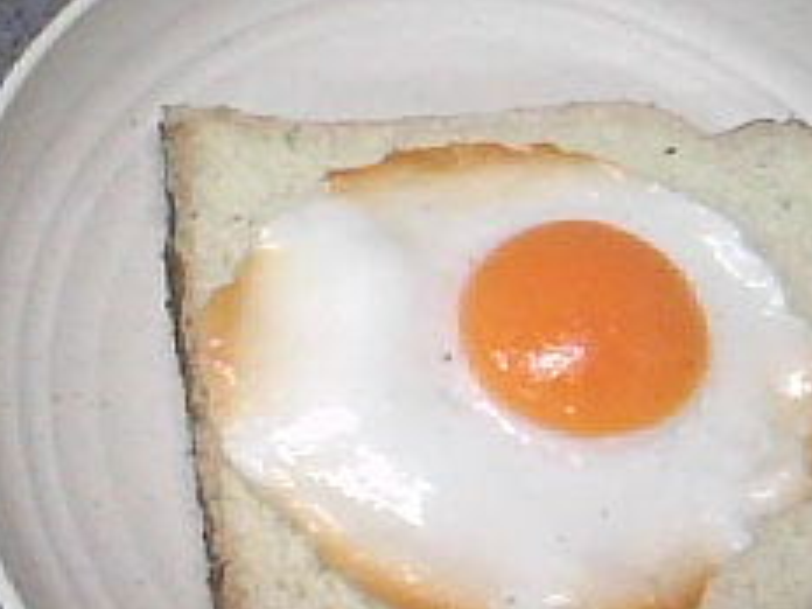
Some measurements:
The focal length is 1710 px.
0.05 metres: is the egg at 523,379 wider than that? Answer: yes
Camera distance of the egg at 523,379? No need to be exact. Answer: 0.28 metres
